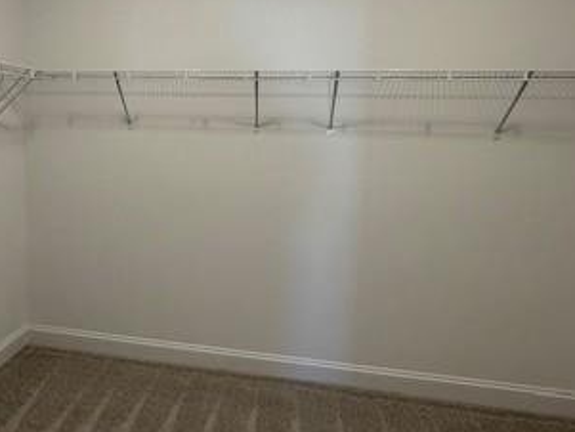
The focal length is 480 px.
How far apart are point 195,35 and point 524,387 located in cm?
244

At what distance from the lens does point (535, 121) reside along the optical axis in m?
2.58

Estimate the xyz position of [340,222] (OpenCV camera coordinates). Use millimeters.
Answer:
(234, 17, 2663)

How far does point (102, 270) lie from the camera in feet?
8.87

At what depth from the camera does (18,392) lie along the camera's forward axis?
2.33m

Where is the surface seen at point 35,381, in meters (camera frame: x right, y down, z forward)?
(-1.37, 0.89, 2.44)

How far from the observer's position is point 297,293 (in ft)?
8.99

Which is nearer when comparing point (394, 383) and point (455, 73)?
point (455, 73)

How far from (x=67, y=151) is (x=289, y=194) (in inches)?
51.1

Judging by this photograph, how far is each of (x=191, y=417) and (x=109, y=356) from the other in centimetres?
72

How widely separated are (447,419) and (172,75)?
219 centimetres

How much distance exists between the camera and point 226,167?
2.60 metres

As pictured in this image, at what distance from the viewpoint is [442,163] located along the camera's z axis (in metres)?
2.61

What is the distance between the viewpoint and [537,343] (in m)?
2.80

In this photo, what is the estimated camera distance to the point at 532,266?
107 inches

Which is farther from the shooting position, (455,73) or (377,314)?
(377,314)

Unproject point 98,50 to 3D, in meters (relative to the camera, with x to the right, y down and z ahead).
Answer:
(-1.07, -0.93, 2.44)

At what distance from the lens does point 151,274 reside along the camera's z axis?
8.91 feet

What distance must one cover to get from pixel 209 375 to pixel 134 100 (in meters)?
1.60

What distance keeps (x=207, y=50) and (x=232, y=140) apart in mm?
505
